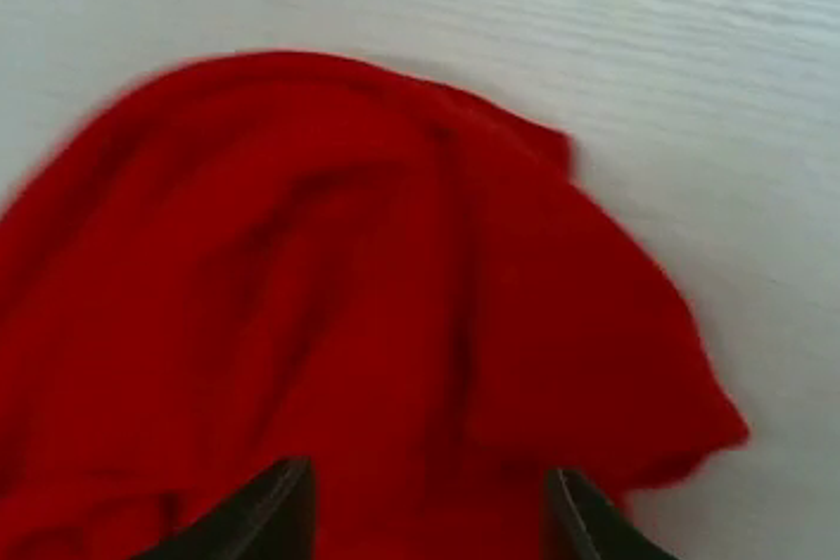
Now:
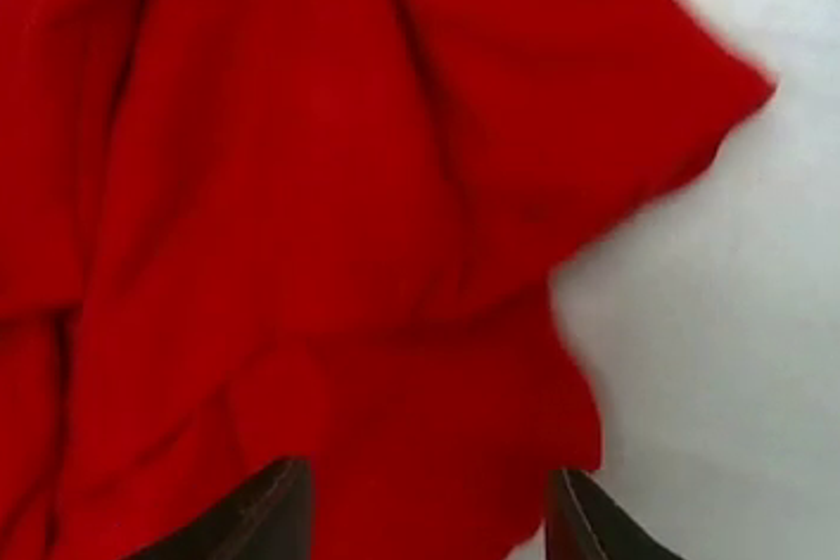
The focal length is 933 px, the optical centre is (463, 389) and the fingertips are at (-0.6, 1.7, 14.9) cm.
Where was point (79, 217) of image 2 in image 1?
[197, 422]
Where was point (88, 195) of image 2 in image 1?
[207, 405]
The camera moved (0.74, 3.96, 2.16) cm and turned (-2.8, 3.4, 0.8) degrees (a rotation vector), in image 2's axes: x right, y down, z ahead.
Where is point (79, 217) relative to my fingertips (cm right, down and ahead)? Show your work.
In image 1: (197, 422)
Lens distortion: small
With the camera's turn undone = (197, 422) rotated by (2.8, -3.4, -0.8) degrees = (136, 381)
Disparity in y = 381 − 217 = 164 px
Pixels from centre = 381 − 389 = -8 px
Depth = (focal length × move down − pixels from centre × move ahead) ÷ disparity = (933 × 3.96 − (-8) × 2.16) ÷ 164 = (3694.68 − (-17.28)) ÷ 164 = 3711.96 ÷ 164 = 22.6 cm
Right of the camera = (x − centre x) × depth ÷ focal length = (79 − 463) × 22.6 ÷ 933 = -9.3 cm
Down from the camera = (y − centre y) × depth ÷ focal length = (217 − 389) × 22.6 ÷ 933 = -4.2 cm
Offset = (right, down, depth) − fingertips = (-9.3, -4.2, 22.6) − (-0.6, 1.7, 14.9) = (-8.7, -5.9, 7.7) cm
Between the fingers? no
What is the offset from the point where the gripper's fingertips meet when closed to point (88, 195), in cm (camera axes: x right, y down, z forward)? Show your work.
In image 1: (207, 405)
Lens distortion: small
With the camera's turn undone = (207, 405) rotated by (2.8, -3.4, -0.8) degrees = (146, 363)
Disparity in y = 363 − 195 = 168 px
Pixels from centre = 363 − 389 = -26 px
Depth = (focal length × move down − pixels from centre × move ahead) ÷ disparity = (933 × 3.96 − (-26) × 2.16) ÷ 168 = (3694.68 − (-56.16)) ÷ 168 = 3750.84 ÷ 168 = 22.3 cm
Right of the camera = (x − centre x) × depth ÷ focal length = (88 − 463) × 22.3 ÷ 933 = -9.0 cm
Down from the camera = (y − centre y) × depth ÷ focal length = (195 − 389) × 22.3 ÷ 933 = -4.6 cm
Offset = (right, down, depth) − fingertips = (-9.0, -4.6, 22.3) − (-0.6, 1.7, 14.9) = (-8.4, -6.3, 7.4) cm
Between the fingers? no
